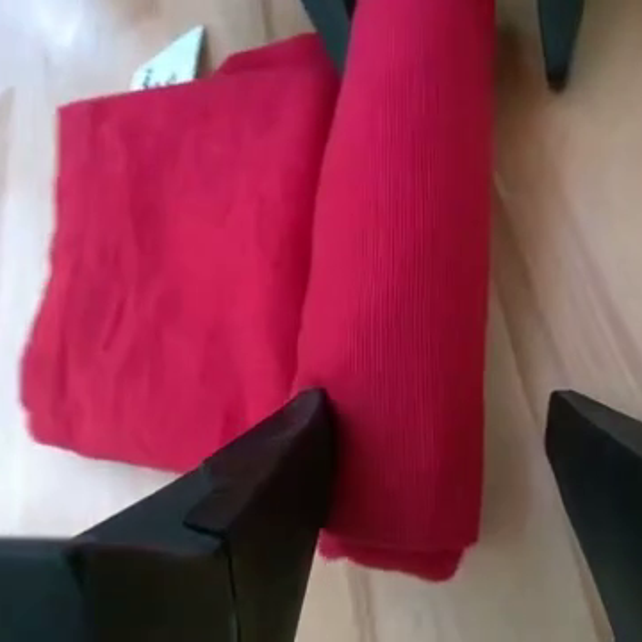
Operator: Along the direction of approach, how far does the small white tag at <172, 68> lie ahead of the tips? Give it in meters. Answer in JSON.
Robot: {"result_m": 0.141}
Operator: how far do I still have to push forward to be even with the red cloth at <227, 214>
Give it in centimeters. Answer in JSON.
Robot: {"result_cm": 7.2}
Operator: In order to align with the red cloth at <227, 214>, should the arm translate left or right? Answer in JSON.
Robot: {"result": "left"}
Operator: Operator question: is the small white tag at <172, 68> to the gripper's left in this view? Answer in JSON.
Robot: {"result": true}
